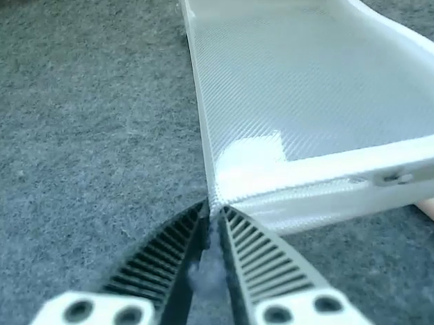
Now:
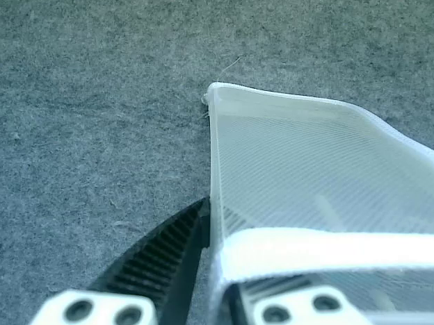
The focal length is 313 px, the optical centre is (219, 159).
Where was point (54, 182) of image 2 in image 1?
[57, 218]
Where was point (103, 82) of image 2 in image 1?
[114, 105]
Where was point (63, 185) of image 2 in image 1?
[66, 219]
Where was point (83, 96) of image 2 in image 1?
[93, 122]
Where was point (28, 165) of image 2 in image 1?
[30, 203]
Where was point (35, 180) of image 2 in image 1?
[35, 218]
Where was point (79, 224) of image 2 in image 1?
[83, 266]
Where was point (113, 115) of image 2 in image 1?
[123, 134]
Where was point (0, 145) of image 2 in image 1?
[4, 186]
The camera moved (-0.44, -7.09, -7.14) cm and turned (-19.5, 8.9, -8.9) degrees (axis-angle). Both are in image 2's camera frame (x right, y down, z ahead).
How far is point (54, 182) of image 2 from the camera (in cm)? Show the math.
Match in image 1: (57, 218)
Lens distortion: small
With the camera's turn undone = (57, 218) rotated by (19.5, -8.9, 8.9) degrees = (-12, 78)
Shift in y = 78 - 182 = -104 px
Pixels from centre = 78 - 159 = -81 px
Depth = (focal length * move down - pixels from centre * move ahead) / shift = (313 * (-7.09) - (-81) * (-7.14)) / (-104) = (-2219.17 - 578.34) / (-104) = -2797.51 / (-104) = 26.9 cm
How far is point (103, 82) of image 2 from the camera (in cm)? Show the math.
Match in image 1: (114, 105)
Lens distortion: small
With the camera's turn undone = (114, 105) rotated by (19.5, -8.9, 8.9) degrees = (57, -50)
Shift in y = -50 - 82 = -132 px
Pixels from centre = -50 - 159 = -209 px
Depth = (focal length * move down - pixels from centre * move ahead) / shift = (313 * (-7.09) - (-209) * (-7.14)) / (-132) = (-2219.17 - 1492.26) / (-132) = -3711.43 / (-132) = 28.1 cm
